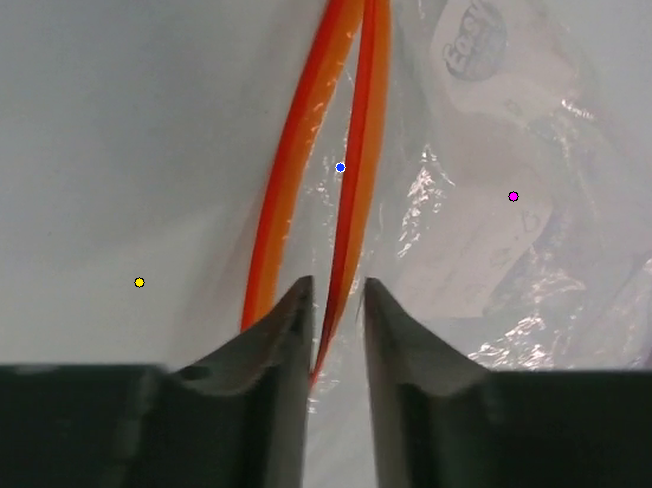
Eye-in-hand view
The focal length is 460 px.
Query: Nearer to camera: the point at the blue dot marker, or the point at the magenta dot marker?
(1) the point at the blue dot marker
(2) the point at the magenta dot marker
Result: 1
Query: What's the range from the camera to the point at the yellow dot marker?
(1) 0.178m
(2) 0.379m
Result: 1
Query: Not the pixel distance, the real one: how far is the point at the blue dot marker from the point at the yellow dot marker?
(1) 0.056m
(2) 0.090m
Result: 2
